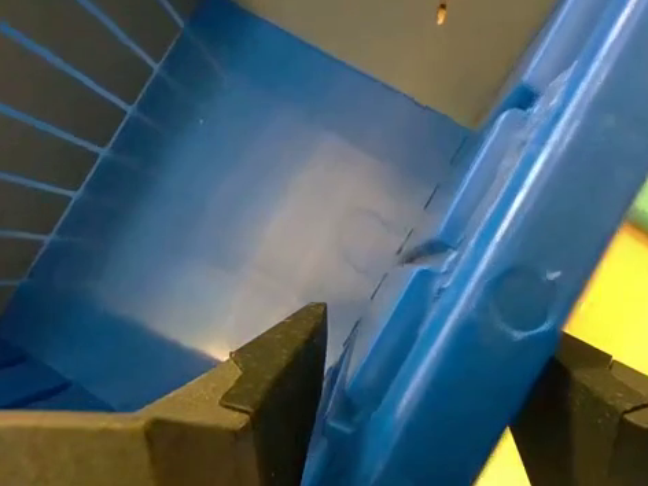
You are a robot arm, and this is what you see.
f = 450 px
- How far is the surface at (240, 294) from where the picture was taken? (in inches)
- That's 9.5 inches.
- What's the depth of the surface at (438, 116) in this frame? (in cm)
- It's about 22.9 centimeters away.
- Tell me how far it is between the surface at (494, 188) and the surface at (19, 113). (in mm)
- Roughly 242 millimeters.
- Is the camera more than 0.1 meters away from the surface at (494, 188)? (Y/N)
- N.
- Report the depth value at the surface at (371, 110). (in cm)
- It's roughly 23.8 centimeters from the lens.
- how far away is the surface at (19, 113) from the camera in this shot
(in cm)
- Depth: 22.9 centimeters.
